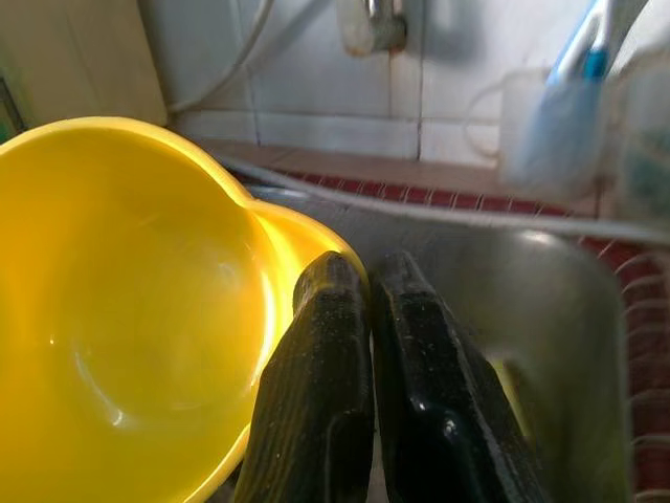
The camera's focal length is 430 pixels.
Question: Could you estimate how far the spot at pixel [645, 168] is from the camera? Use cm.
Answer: roughly 22.4 cm

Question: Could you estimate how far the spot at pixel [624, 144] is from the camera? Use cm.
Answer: roughly 23.4 cm

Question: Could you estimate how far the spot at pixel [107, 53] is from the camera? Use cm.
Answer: roughly 41.7 cm

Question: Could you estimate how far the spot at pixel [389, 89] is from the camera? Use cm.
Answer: roughly 38.0 cm

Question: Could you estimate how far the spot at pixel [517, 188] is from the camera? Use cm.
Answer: roughly 30.1 cm

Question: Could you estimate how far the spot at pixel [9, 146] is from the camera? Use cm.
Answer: roughly 11.1 cm

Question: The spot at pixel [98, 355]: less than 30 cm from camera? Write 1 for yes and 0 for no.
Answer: 1

